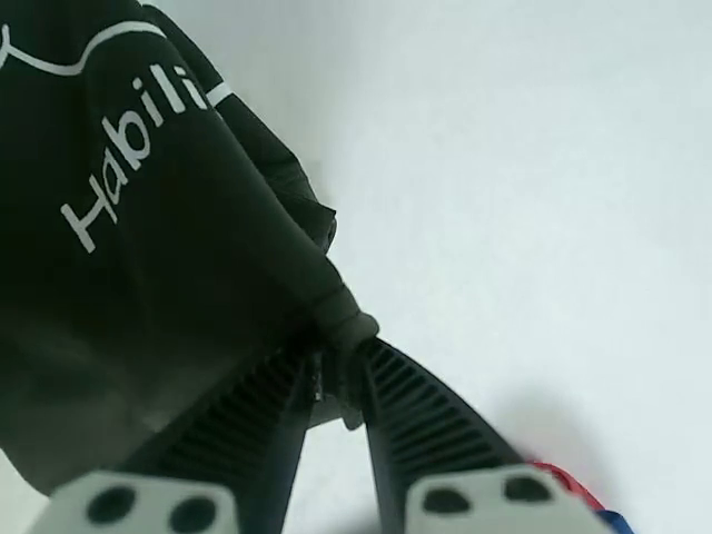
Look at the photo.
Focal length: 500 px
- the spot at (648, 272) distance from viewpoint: 235 mm.
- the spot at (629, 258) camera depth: 232 mm.
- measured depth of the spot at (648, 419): 250 mm.
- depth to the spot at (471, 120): 206 mm.
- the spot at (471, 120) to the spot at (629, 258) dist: 99 mm.
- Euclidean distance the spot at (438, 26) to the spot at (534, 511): 180 mm.
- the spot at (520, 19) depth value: 203 mm.
